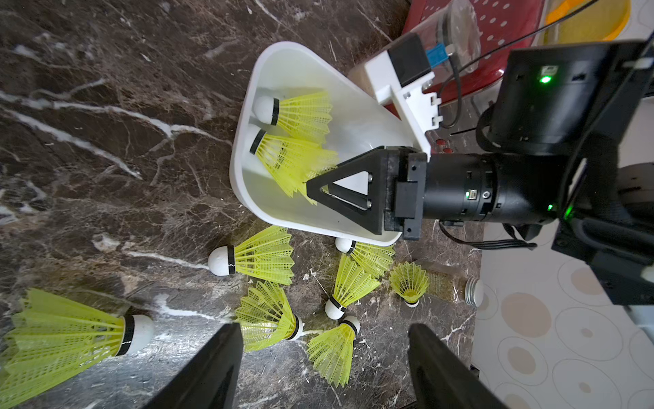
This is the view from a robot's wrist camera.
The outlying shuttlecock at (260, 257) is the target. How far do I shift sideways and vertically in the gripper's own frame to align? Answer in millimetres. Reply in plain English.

The sideways and vertical offset from the gripper's axis to the outlying shuttlecock at (260, 257) is 62 millimetres left and 56 millimetres down.

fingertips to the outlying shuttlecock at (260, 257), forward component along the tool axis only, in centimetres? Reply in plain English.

For the fingertips to be even with the outlying shuttlecock at (260, 257), the arm must advance 11.4 centimetres.

